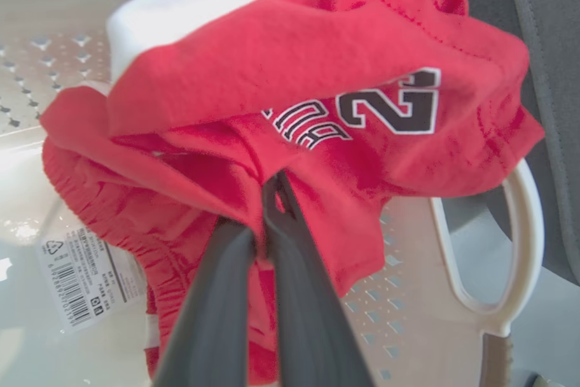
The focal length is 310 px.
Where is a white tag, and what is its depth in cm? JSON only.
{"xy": [93, 272], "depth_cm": 19.4}
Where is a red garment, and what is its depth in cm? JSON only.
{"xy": [432, 156], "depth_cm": 11.0}
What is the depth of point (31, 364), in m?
0.177
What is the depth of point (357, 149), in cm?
11.3
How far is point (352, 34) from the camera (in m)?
0.086
